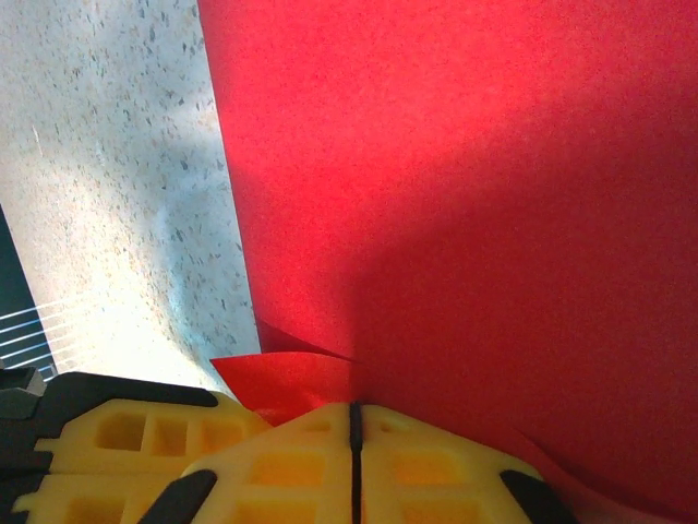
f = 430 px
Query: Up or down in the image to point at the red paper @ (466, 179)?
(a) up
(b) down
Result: (a)
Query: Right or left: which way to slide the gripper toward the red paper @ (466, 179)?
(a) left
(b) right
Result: (b)
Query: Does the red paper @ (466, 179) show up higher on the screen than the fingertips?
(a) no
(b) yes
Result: (b)
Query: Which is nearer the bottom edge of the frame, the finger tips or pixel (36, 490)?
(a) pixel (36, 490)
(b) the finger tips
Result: (a)
